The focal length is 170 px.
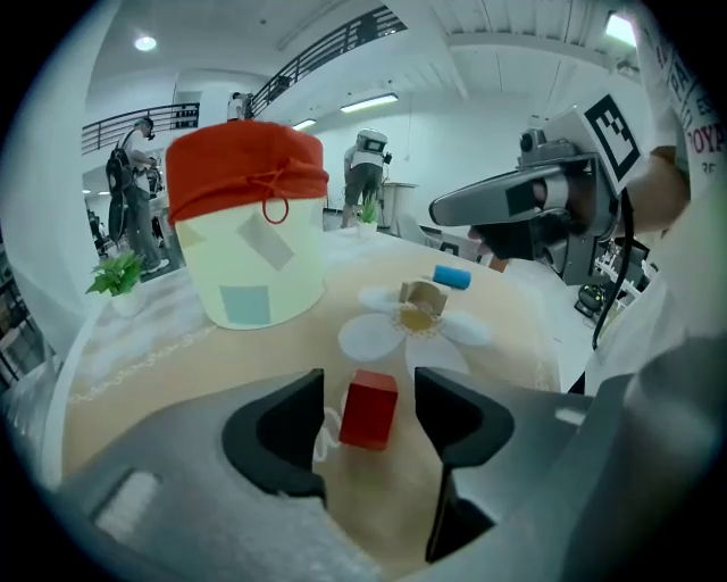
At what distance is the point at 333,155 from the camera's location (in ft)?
11.245

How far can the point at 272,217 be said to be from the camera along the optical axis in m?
0.122

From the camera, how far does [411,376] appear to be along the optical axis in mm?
134

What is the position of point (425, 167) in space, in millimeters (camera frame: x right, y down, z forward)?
(1038, -2083, 2576)

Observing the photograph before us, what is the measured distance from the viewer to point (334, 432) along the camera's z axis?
92 mm

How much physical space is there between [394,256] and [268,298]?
0.291 metres

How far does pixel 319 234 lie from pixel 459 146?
3272mm

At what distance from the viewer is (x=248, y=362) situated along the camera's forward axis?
5.09 inches

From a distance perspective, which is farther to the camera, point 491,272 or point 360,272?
point 491,272

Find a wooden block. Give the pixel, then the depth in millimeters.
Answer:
(425, 297), 226 millimeters

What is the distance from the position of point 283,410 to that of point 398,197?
2.558 metres

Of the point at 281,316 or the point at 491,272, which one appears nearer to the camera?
the point at 281,316

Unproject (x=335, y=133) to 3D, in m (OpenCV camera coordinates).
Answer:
(-0.703, -3.505, 3.135)

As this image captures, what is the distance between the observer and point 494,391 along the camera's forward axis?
60 mm

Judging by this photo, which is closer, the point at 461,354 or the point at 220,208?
the point at 220,208

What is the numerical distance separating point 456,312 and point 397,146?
365.0 cm

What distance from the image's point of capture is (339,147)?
10.666 feet

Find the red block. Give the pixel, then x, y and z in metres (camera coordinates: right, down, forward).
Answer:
[370,416], at (0.003, 0.075, 0.085)

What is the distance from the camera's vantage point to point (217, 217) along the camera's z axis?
0.334ft
